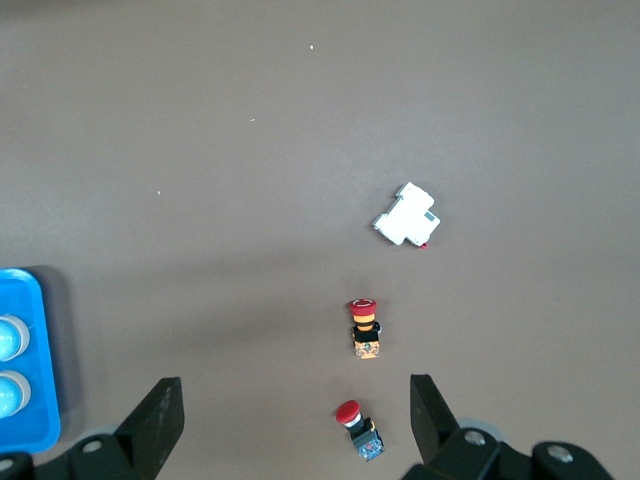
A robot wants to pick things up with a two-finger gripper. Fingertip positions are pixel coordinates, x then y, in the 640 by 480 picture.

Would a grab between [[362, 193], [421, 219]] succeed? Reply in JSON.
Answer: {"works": false, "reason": "finger_hits_object"}

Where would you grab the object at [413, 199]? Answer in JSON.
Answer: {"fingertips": [[405, 246], [415, 181]]}

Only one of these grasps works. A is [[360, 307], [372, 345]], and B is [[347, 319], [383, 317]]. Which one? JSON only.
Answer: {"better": "B", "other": "too_narrow"}

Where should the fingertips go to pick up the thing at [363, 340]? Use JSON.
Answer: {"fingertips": [[346, 328], [386, 324]]}

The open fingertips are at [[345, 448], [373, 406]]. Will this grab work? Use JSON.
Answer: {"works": true}

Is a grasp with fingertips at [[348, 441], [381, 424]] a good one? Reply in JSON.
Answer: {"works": true}

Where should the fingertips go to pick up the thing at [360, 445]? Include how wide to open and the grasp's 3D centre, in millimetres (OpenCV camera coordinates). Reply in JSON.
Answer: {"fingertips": [[344, 436], [378, 416]], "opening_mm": 59, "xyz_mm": [57, 270, 563]}

